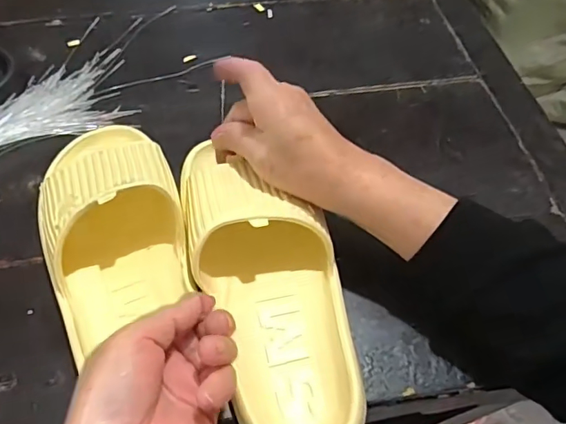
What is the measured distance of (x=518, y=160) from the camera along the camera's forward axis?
1.507 ft

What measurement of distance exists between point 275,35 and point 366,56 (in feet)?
0.332

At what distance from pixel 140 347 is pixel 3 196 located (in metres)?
0.229

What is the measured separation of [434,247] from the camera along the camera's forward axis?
334 mm

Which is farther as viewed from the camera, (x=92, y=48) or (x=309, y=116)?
(x=92, y=48)

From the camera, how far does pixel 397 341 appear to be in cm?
35.1

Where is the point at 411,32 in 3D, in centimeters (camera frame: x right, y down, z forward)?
(13.9, -19.9, 55.6)

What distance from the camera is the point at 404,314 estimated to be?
0.357 meters

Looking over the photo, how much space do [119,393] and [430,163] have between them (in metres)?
0.319

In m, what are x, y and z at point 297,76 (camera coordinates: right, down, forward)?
(0.013, -0.143, 0.518)

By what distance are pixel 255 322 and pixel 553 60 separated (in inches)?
64.37

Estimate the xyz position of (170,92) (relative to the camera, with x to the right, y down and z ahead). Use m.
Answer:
(-0.112, -0.117, 0.473)

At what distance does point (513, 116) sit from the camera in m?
0.489

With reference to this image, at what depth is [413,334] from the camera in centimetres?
35.3

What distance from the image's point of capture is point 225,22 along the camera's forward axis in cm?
54.3

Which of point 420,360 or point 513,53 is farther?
point 513,53

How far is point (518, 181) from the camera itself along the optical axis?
1.461ft

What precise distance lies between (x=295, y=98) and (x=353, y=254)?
4.79 inches

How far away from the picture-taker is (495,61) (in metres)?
0.528

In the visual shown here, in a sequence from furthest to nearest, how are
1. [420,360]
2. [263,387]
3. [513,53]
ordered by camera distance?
[513,53]
[420,360]
[263,387]

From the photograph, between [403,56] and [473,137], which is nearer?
[473,137]

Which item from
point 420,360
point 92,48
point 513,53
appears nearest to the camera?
point 420,360

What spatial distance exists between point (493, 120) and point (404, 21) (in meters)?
0.165
